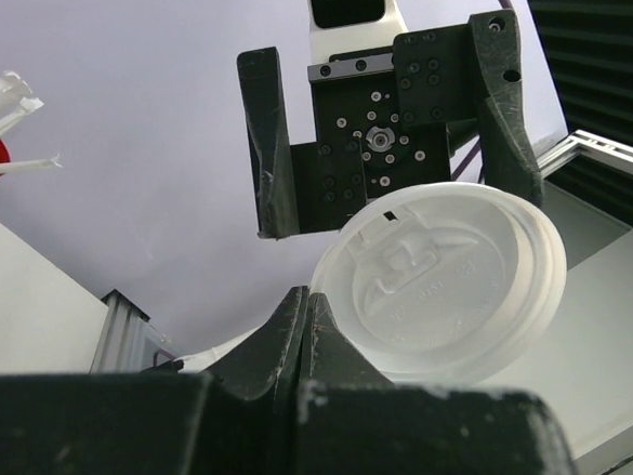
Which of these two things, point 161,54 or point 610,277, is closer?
point 161,54

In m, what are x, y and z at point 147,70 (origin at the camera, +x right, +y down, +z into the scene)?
(-0.250, -0.246, 0.635)

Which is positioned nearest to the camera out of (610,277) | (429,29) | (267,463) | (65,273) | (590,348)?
(267,463)

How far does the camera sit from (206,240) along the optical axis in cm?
79.4

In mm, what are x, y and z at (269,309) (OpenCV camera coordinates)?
(-99, 155, 910)

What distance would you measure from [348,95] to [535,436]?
23.5cm

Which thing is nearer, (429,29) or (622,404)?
(429,29)

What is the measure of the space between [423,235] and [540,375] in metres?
2.729

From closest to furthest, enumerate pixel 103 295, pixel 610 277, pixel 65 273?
1. pixel 65 273
2. pixel 103 295
3. pixel 610 277

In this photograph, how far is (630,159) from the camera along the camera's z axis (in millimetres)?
748

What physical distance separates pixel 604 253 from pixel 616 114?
90.4 cm

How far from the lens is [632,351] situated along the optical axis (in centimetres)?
230.5

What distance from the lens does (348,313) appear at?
6.35 inches

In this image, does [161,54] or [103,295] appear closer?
[161,54]

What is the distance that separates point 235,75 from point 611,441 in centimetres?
251.3

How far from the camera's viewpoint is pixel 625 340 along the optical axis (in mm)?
2356

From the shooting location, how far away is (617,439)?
2094 mm

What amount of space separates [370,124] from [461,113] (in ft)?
0.164

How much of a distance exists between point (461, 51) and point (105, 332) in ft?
2.271

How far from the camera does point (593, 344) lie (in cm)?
242.1

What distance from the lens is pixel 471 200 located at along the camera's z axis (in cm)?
14.6

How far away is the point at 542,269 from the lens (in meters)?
0.152

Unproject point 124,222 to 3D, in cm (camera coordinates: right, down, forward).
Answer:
(-33.1, -2.6, 73.7)
